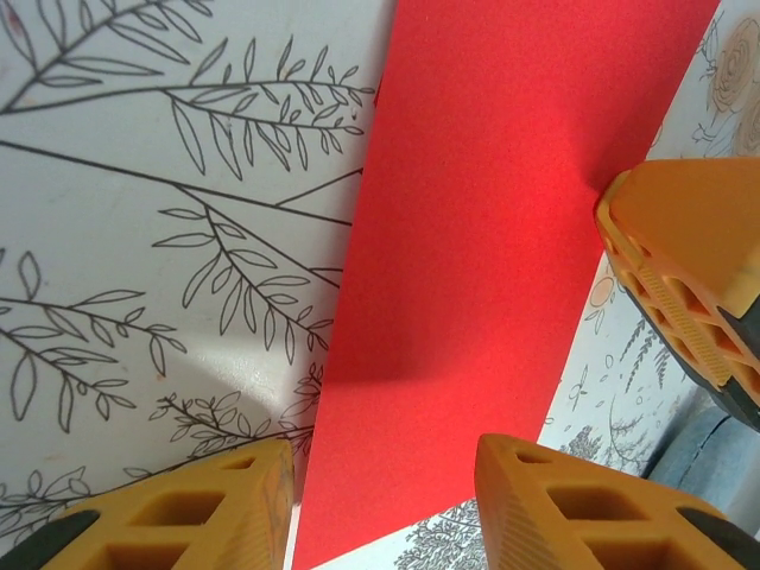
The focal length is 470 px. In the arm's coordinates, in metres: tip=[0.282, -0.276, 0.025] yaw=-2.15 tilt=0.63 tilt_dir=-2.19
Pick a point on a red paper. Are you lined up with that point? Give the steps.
Red paper: pixel (476, 238)
Spot straight below the gripper: (347, 420)
Gap right in the picture ≈ 0.036 m
Gap up in the picture ≈ 0.035 m
Picture right, in the arm's axes = (cos(yaw), sin(yaw)) = (cos(-2.15), sin(-2.15)) = (-0.547, -0.837)
Picture up, in the arm's axes = (-sin(yaw), cos(yaw)) = (0.837, -0.547)
Move = gap right × picture right + gap up × picture up = 0.036 × (-0.547, -0.837) + 0.035 × (0.837, -0.547) = (0.010, -0.049) m
Goal = tip + move = (0.282, -0.276) + (0.010, -0.049) = (0.292, -0.325) m
Distance to move = √(0.010² + (-0.049)²) = 0.050 m
Lined up (within 0.02 m)? 0.050 ≥ 0.02, so no
